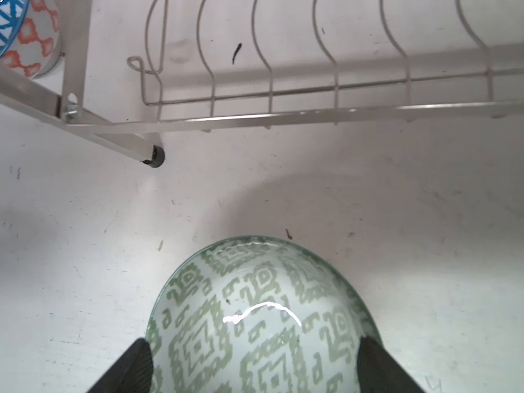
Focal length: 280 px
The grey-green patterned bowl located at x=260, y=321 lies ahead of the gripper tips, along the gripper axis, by 2.1 inches.
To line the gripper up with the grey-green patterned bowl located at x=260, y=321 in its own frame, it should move 0.2 inches right and 2.0 inches down.
